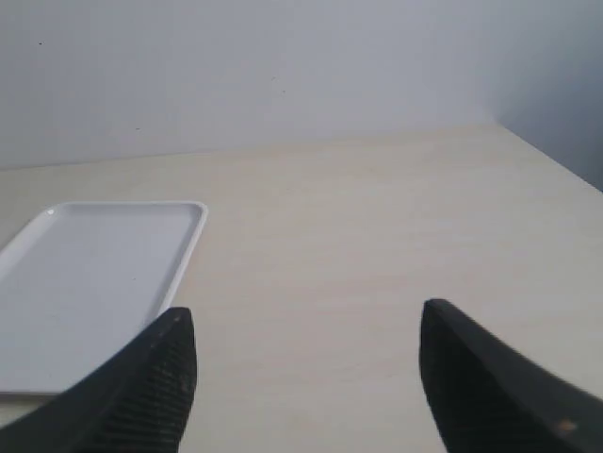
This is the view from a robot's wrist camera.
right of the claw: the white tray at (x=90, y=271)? Nope
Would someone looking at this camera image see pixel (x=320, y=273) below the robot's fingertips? Nope
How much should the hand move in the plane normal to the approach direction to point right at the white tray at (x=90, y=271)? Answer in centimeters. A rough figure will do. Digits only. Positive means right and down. (-20, 14)
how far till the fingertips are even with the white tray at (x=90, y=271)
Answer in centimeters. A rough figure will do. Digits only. 30
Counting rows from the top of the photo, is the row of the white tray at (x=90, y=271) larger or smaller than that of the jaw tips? Smaller
